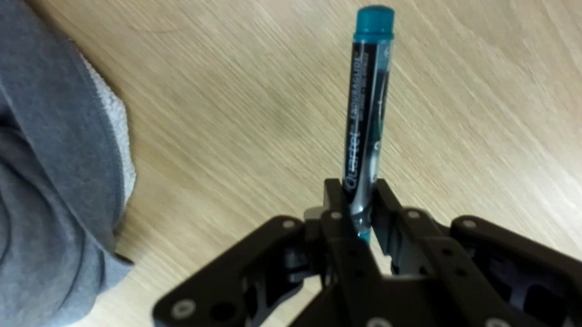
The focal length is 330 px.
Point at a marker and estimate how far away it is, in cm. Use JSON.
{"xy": [374, 23], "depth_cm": 12.0}
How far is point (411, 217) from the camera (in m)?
0.126
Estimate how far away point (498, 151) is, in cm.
21.2
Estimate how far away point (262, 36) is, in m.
0.191
